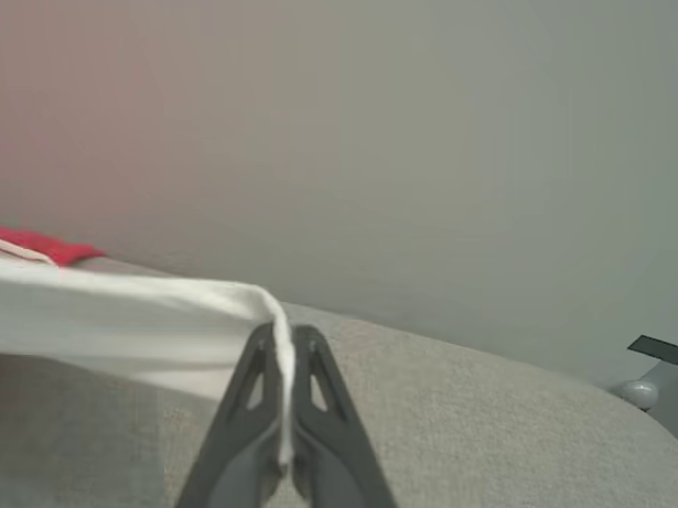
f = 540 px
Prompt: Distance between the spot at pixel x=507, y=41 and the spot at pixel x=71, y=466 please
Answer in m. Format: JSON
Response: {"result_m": 0.315}

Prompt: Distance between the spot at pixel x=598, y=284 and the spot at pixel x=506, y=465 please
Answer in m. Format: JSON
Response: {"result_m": 0.239}

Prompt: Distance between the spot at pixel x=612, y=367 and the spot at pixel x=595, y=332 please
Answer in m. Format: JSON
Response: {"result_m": 0.058}

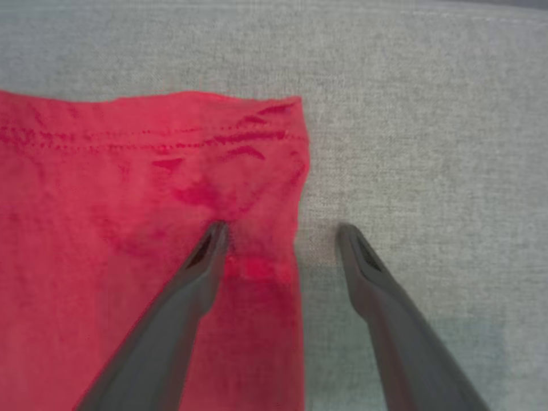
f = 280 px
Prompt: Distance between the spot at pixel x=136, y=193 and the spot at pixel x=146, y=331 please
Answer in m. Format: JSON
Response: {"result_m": 0.061}

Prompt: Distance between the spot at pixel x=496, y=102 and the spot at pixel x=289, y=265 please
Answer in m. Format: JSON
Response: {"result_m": 0.108}

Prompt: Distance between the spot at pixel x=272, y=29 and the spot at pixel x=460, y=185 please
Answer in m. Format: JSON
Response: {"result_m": 0.100}

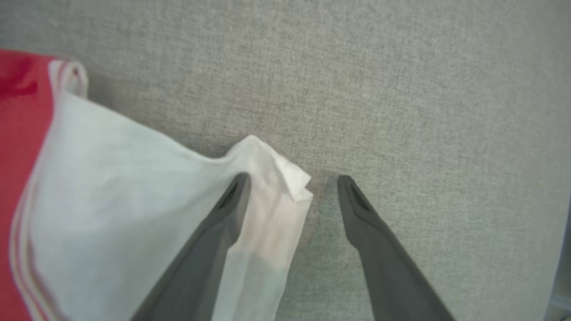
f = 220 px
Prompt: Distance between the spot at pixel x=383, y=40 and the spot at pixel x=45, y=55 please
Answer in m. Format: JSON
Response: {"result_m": 0.142}

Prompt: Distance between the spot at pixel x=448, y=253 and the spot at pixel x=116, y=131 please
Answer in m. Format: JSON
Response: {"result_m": 0.179}

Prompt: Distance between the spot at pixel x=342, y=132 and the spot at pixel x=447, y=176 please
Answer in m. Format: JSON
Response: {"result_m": 0.071}

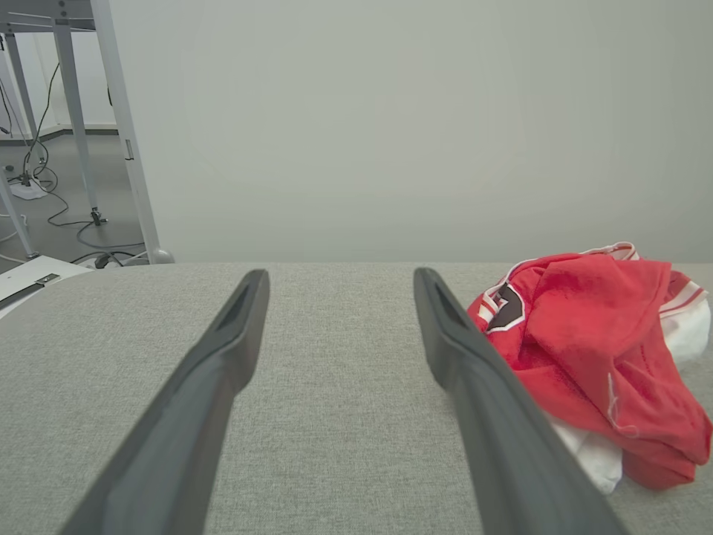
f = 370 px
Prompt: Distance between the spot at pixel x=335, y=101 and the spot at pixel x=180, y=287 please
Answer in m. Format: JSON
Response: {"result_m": 0.354}

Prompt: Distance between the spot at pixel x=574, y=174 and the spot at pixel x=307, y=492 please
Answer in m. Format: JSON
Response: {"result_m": 0.624}

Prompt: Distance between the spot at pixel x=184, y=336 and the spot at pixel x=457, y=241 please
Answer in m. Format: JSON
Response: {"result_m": 0.498}

